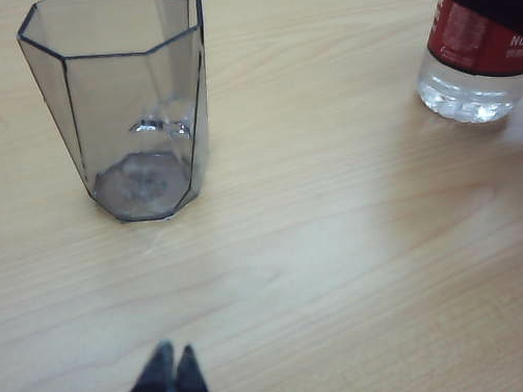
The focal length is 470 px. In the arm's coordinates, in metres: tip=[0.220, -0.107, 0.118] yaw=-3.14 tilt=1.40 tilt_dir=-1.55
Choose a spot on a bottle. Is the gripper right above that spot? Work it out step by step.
Bottle: at (477, 63)
Where the gripper would land: below the picture
Error right in the picture ≈ 0.153 m
Error up in the picture ≈ 0.211 m
Picture right, in the arm's axes = (cos(yaw), sin(yaw)) = (cos(-3.14), sin(-3.14)) = (-1.000, -0.002)
Picture up, in the arm's axes = (-sin(yaw), cos(yaw)) = (0.002, -1.000)
Move = error right × picture right + error up × picture up = 0.153 × (-1.000, -0.002) + 0.211 × (0.002, -1.000) = (-0.153, -0.211) m
Goal = tip + move = (0.220, -0.107) + (-0.153, -0.211) = (0.067, -0.318) m
Length of the move = √((-0.153)² + (-0.211)²) = 0.261 m
Lined up (within 0.02 m)? 0.261 ≥ 0.02, so no
